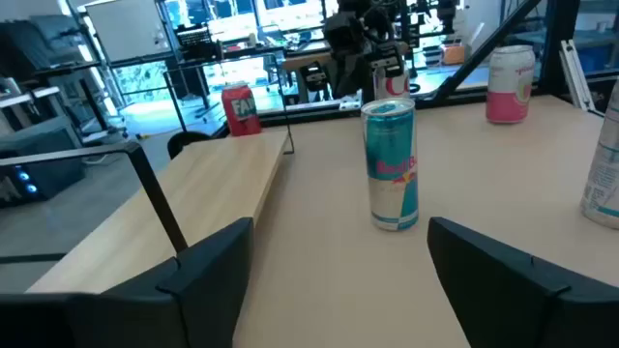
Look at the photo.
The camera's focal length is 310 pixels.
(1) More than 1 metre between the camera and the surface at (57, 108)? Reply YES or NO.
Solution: YES
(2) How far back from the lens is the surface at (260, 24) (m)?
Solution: 3.10 metres
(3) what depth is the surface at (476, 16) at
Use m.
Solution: 3.14 metres
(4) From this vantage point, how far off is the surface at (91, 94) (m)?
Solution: 2.62 metres
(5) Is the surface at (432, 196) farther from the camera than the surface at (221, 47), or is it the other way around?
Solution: the surface at (221, 47)
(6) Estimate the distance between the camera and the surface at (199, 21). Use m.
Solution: 3.03 metres
